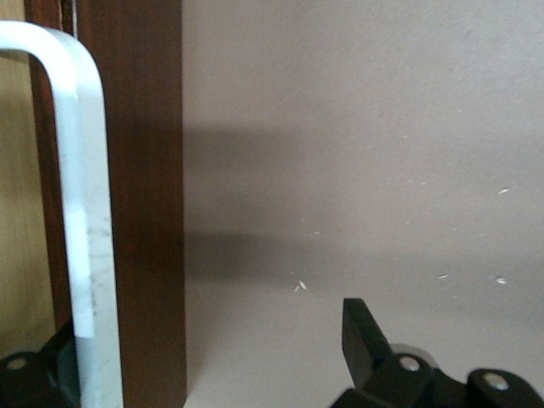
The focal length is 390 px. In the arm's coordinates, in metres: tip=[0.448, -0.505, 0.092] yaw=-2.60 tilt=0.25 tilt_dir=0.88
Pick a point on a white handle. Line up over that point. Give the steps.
White handle: at (69, 62)
Spot straight below the gripper: (271, 238)
Offset right in the image ≈ -0.025 m
Offset up in the image ≈ 0.100 m
Image right, in the arm's axes = (cos(yaw), sin(yaw)) = (cos(-2.60), sin(-2.60)) = (-0.857, -0.516)
Image up, in the arm's axes = (-sin(yaw), cos(yaw)) = (0.516, -0.857)
Move = offset right × image right + offset up × image up = -0.025 × (-0.857, -0.516) + 0.100 × (0.516, -0.857) = (0.073, -0.073) m
Target = tip + move = (0.448, -0.505) + (0.073, -0.073) = (0.521, -0.578) m
Distance to move = √(0.073² + (-0.073)²) = 0.103 m
Lined up to begin with (within 0.02 m)? 0.103 ≥ 0.02, so no
